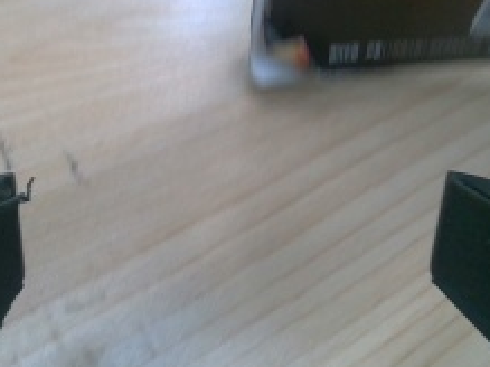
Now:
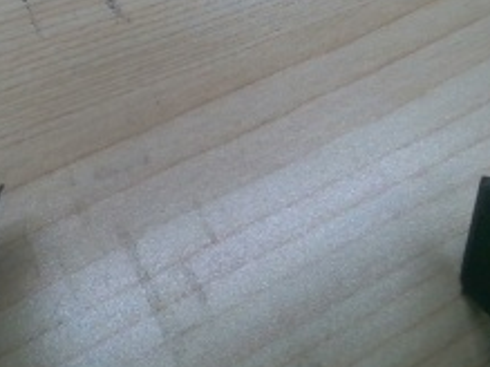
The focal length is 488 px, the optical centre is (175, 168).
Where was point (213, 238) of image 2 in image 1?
[154, 352]
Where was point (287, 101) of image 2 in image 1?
[205, 243]
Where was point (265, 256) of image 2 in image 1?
[191, 364]
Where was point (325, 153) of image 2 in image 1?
[232, 282]
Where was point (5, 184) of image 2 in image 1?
hidden
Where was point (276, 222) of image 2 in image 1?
[198, 338]
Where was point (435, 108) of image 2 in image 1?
[309, 243]
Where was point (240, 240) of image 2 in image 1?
[173, 353]
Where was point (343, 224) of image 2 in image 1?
[245, 336]
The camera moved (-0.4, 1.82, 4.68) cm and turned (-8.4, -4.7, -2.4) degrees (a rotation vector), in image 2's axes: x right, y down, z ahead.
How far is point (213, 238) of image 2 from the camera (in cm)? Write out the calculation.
In image 1: (154, 352)
Lens distortion: small
Without the rotation = (154, 352) rotated by (8.4, 4.7, 2.4) degrees = (188, 274)
Disparity in y = 274 - 238 = 36 px
Pixels from centre = 274 - 168 = 106 px
Depth = (focal length × move down - pixels from centre × move ahead) / disparity = (488 × 1.82 - 106 × 4.68) / 36 = (888.16 - 496.08) / 36 = 392.08 / 36 = 10.9 cm
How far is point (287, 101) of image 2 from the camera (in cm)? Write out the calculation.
In image 1: (205, 243)
Lens distortion: small
Without the rotation = (205, 243) rotated by (8.4, 4.7, 2.4) degrees = (243, 173)
Disparity in y = 173 - 101 = 72 px
Pixels from centre = 173 - 168 = 5 px
Depth = (focal length × move down - pixels from centre × move ahead) / disparity = (488 × 1.82 - 5 × 4.68) / 72 = (888.16 - 23.4) / 72 = 864.76 / 72 = 12.0 cm
